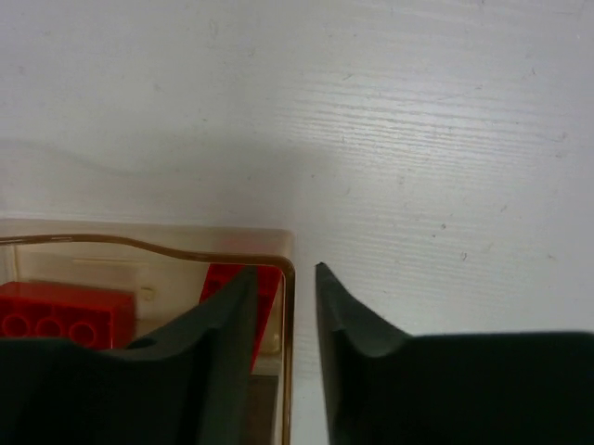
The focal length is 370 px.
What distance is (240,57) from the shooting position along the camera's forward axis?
0.168 metres

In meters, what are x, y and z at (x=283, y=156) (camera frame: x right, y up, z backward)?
(-0.007, 0.033, -0.176)

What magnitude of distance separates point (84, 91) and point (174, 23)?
0.054 m

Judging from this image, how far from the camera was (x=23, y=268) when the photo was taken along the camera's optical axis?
19.1cm

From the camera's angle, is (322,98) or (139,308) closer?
(322,98)

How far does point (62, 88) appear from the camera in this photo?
0.568 ft

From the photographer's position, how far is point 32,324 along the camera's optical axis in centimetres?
16.9

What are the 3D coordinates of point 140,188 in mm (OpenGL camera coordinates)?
(-78, 18, -181)

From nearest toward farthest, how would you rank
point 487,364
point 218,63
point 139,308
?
1. point 487,364
2. point 218,63
3. point 139,308

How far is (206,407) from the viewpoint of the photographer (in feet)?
0.217

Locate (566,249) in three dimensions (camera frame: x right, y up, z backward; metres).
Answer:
(0.132, -0.012, -0.179)

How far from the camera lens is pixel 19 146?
179mm

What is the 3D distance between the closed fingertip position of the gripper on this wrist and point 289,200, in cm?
4.3

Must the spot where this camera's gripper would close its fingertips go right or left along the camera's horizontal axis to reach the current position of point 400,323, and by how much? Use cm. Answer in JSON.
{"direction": "right", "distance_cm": 5.8}

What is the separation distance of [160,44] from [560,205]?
0.205m

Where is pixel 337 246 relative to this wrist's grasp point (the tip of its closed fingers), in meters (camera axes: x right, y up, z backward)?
(0.024, 0.009, -0.033)

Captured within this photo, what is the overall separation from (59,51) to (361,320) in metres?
0.184

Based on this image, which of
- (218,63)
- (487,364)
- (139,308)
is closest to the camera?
(487,364)

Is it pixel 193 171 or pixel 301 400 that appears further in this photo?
pixel 301 400

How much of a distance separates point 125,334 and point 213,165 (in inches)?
3.74

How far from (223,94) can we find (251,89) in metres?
0.014

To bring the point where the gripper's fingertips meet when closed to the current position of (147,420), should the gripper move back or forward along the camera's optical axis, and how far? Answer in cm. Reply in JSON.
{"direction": "back", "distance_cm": 10.0}

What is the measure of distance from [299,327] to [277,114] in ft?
0.353

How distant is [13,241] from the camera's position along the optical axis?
18.8cm

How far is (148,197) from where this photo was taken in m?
0.181

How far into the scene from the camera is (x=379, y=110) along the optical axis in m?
0.170

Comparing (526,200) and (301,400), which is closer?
(526,200)
